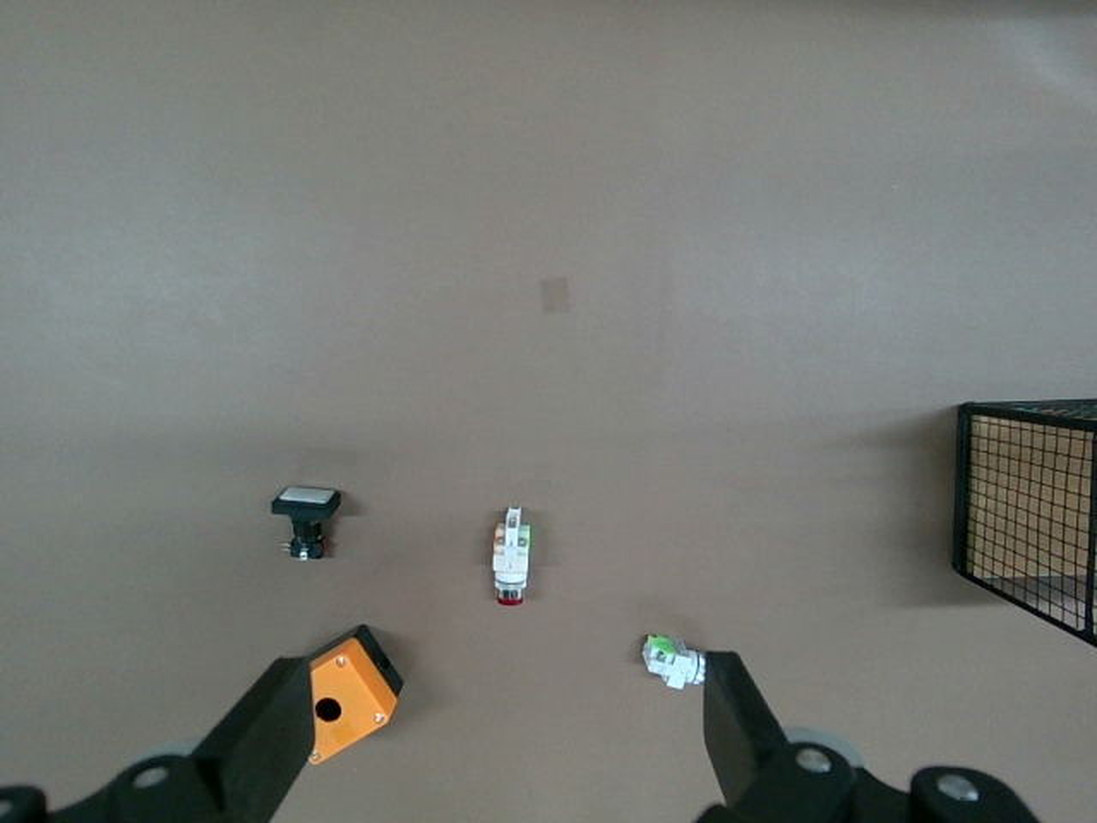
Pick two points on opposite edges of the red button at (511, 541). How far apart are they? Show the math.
Real size ≈ 8.5 cm
Edges: (511, 506), (511, 604)
Apparent size = 604 - 506 = 98 px
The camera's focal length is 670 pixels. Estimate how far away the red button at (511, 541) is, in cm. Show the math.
Distance from the camera = focal length × real size / apparent size = 670 × 8.5 / 98 = 58.1 cm
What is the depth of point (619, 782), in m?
0.626
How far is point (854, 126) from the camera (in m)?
0.566
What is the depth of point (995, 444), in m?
0.559
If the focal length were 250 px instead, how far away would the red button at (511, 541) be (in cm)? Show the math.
Distance from the camera = focal length × real size / apparent size = 250 × 8.5 / 98 = 21.7 cm
